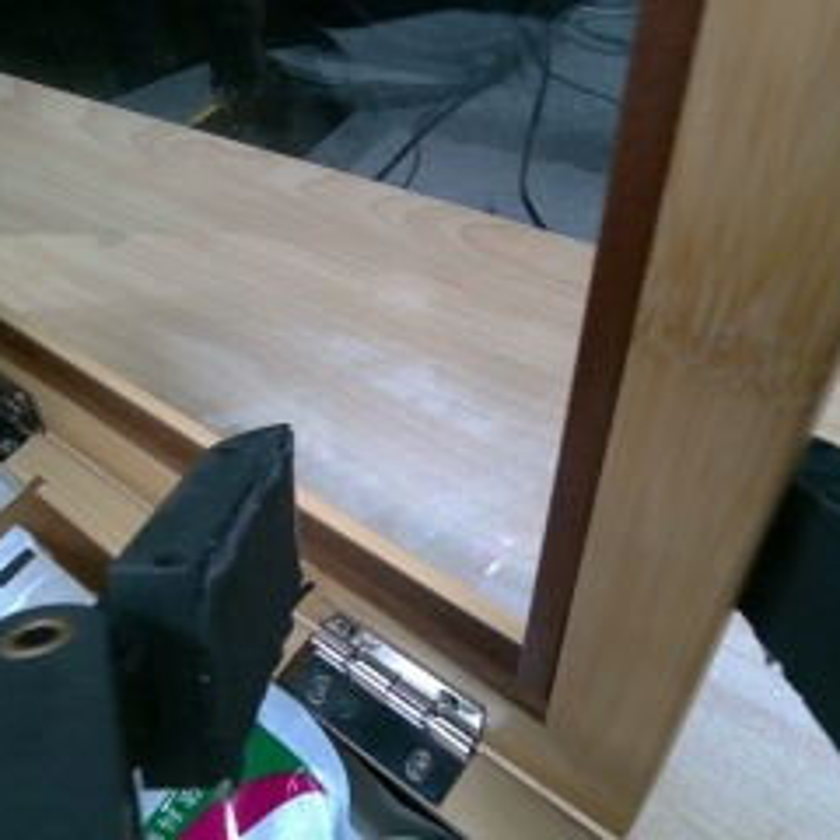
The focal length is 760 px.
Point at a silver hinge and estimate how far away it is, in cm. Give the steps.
Pixel: (372, 694)
Edge pixels: (303, 653), (466, 761)
Apparent size = sqrt((466 - 303)^2 + (761 - 653)^2) = 196 px
True size ≈ 3.7 cm
Distance from the camera = focal length * true size / apparent size = 760 * 3.7 / 196 = 14.3 cm
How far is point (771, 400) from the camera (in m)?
0.066
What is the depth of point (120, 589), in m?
0.065
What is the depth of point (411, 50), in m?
1.627
